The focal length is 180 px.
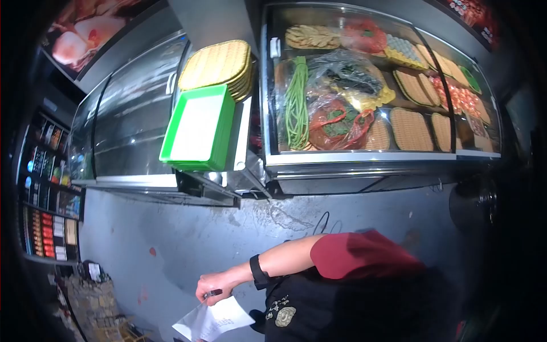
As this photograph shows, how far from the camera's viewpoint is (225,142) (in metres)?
0.58

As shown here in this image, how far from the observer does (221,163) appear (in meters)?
0.58

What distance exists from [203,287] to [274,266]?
18.5 centimetres

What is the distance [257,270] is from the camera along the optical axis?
0.37 m

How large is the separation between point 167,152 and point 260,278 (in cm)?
48.2

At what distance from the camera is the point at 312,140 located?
72.0 centimetres

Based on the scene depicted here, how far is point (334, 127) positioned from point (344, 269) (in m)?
0.56

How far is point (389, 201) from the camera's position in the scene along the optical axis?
127.6 centimetres

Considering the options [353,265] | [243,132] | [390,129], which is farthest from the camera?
[390,129]

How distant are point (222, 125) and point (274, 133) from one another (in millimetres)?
191

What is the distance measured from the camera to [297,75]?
2.393 feet

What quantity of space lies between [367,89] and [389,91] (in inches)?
6.47

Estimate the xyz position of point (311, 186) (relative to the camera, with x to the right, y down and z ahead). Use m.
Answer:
(0.286, 0.118, 1.413)

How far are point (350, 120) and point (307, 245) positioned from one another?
0.53 metres

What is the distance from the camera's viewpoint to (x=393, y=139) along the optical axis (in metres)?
0.77

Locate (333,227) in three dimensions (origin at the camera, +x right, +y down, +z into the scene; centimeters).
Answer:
(47.0, 45.6, 134.6)

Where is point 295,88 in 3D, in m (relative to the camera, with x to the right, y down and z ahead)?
(0.085, -0.379, 0.731)

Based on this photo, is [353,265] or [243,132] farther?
[243,132]

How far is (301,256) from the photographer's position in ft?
1.12

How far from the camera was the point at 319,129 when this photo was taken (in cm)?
67.1

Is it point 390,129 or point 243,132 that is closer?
point 243,132

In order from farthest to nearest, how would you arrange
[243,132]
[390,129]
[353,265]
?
[390,129], [243,132], [353,265]
